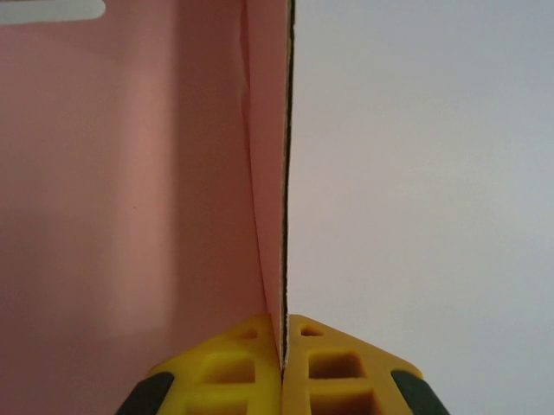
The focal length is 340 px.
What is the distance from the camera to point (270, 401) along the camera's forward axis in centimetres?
5.6

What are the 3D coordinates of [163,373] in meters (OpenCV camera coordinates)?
(-0.022, 0.032, 0.064)

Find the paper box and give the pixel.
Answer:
(130, 216)

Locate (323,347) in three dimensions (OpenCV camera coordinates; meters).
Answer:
(0.010, 0.031, 0.073)

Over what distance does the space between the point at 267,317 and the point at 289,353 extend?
0.061 ft

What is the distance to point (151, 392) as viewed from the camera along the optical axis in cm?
5.8

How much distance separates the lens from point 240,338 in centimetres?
7.8

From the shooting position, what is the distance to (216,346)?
74mm

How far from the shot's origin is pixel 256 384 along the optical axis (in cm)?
6.1

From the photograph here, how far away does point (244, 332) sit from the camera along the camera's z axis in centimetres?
8.1

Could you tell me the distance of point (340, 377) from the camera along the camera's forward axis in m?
0.073

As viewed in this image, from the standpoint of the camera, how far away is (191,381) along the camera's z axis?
0.062 meters
